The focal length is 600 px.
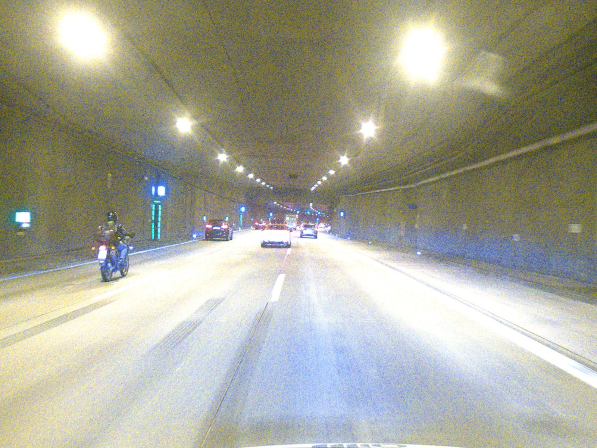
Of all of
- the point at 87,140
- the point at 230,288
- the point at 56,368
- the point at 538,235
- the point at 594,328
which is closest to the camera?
the point at 56,368

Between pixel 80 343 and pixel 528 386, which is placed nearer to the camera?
pixel 528 386

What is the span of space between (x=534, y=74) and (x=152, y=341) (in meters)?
12.6

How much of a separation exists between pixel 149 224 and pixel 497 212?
23222mm

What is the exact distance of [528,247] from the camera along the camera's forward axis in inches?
708

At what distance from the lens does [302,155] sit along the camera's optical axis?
106 feet

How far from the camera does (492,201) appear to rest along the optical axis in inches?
849

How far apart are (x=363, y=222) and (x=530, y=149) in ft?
149

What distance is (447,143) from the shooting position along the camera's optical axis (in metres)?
24.3

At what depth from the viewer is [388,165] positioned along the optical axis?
3610 cm

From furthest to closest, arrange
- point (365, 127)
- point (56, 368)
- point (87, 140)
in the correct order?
point (87, 140) → point (365, 127) → point (56, 368)

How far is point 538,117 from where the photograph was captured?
17527mm

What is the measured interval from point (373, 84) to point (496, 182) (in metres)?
6.13

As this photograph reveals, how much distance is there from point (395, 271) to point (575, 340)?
11981 mm

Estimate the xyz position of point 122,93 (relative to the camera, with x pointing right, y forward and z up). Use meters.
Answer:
(-5.75, 19.99, 4.07)

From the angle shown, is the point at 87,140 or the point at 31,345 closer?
the point at 31,345

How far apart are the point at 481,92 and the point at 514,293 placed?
7204 mm

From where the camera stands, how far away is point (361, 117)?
21.4 metres

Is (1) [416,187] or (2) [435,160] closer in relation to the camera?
(2) [435,160]

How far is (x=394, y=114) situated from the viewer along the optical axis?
21.0 metres

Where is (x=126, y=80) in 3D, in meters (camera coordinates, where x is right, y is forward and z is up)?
(-5.32, 18.96, 4.25)

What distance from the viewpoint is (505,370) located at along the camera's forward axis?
251 inches

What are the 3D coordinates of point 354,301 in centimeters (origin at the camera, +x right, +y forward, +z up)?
(115, 1221, -150)
